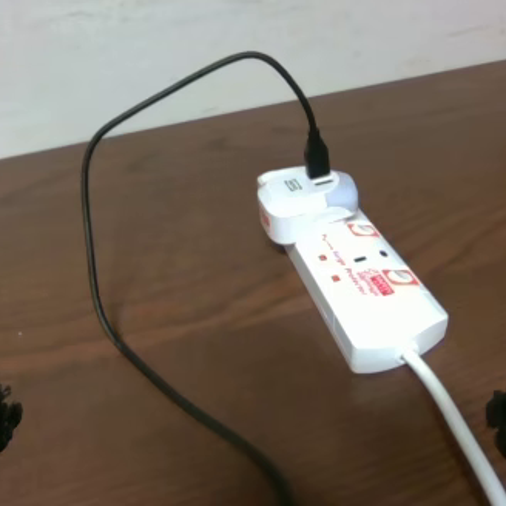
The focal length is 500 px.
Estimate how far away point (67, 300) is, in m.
0.365
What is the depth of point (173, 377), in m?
0.296
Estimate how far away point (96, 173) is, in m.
0.527
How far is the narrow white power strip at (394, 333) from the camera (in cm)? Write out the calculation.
Real span ≈ 6.2 cm
Edges: (349, 366), (437, 303)
Span in pixels = sqrt((437 - 349)^2 + (366 - 303)^2) = 108 px
Depth = focal length * real span / span in pixels = 500 * 6.2 / 108 = 28.7 cm
